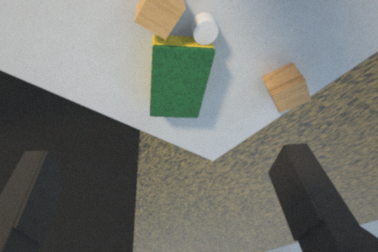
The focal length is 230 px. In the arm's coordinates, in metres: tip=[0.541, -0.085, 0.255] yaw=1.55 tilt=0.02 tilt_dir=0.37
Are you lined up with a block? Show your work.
Block: pixel (159, 15)
Spot straight below the gripper: (161, 19)
Gap right in the picture ~ -0.001 m
Gap up in the picture ~ 0.004 m
Picture right, in the arm's axes = (cos(yaw), sin(yaw)) = (cos(1.55), sin(1.55)) = (0.021, 1.000)
Picture up, in the arm's axes = (-sin(yaw), cos(yaw)) = (-1.000, 0.021)
Move = gap right * picture right + gap up * picture up = -0.001 * (0.021, 1.000) + 0.004 * (-1.000, 0.021) = (-0.004, -0.001) m
Goal = tip + move = (0.541, -0.085) + (-0.004, -0.001) = (0.537, -0.086) m
Distance to move = sqrt((-0.004)**2 + (-0.001)**2) = 0.004 m
Lined up (within 0.02 m)? 0.004 < 0.02, so yes
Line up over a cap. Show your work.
Cap: pixel (205, 29)
Spot straight below the gripper: (161, 19)
Gap right in the picture ~ 0.045 m
Gap up in the picture ~ -0.017 m
Picture right, in the arm's axes = (cos(yaw), sin(yaw)) = (cos(1.55), sin(1.55)) = (0.021, 1.000)
Picture up, in the arm's axes = (-sin(yaw), cos(yaw)) = (-1.000, 0.021)
Move = gap right * picture right + gap up * picture up = 0.045 * (0.021, 1.000) + (-0.017) * (-1.000, 0.021) = (0.018, 0.045) m
Goal = tip + move = (0.541, -0.085) + (0.018, 0.045) = (0.559, -0.040) m
Distance to move = sqrt(0.018**2 + 0.045**2) = 0.048 m
Lined up already (within 0.02 m)? 0.048 >= 0.02, so no
